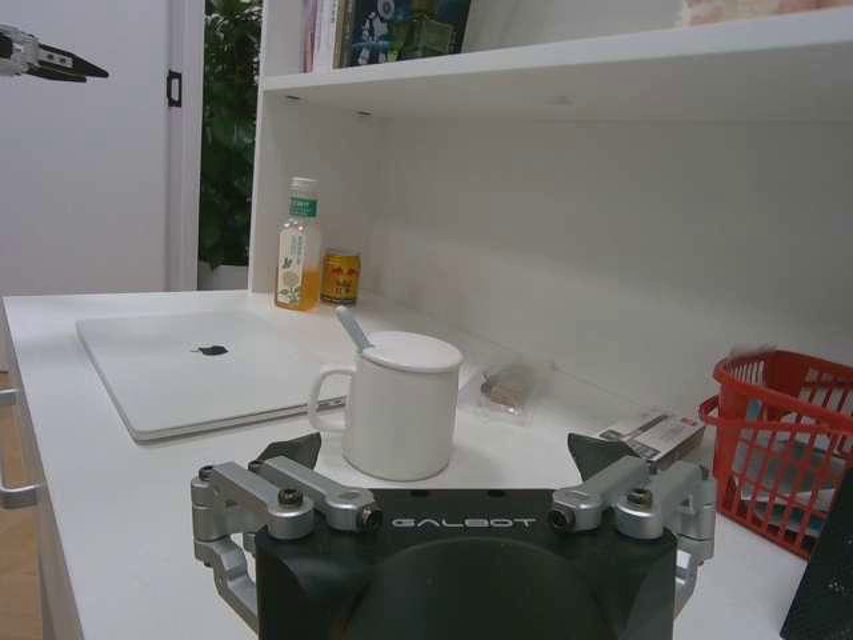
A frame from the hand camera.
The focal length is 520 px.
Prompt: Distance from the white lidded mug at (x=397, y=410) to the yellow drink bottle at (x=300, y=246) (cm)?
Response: roughly 47.7 cm

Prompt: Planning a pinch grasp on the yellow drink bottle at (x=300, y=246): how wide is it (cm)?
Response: roughly 6.5 cm

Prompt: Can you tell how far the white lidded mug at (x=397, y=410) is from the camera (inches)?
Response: roughly 15.3 in

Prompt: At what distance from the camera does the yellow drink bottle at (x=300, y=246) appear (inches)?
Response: roughly 31.4 in

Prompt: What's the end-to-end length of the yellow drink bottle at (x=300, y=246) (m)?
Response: roughly 0.203 m

